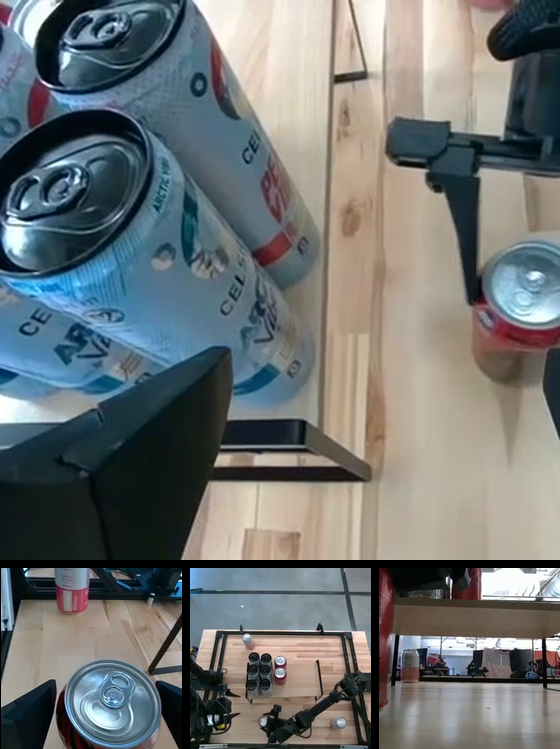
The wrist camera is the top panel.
Depth-wise, the cola can at pixel (532, 313) or the surface at (151, 410): which comes first? Use a full sentence. The cola can at pixel (532, 313) and the surface at (151, 410) differ in depth, and the closer of them is the surface at (151, 410).
Straight-line distance, the surface at (31, 119) to the cola can at pixel (532, 313) (centimeters)? Round it. Use a full sentence. The segment joining the surface at (31, 119) and the cola can at pixel (532, 313) has a length of 24 centimeters.
What distance is the surface at (33, 276) from the camera at (centimeters)? Round it. Use a full sentence. Relative to the camera, the surface at (33, 276) sits at a depth of 13 centimeters.
Find the depth of the surface at (134, 394). Report lengths in centimeters. Round it. Use a full sentence. In camera coordinates, the surface at (134, 394) has a depth of 8 centimeters.
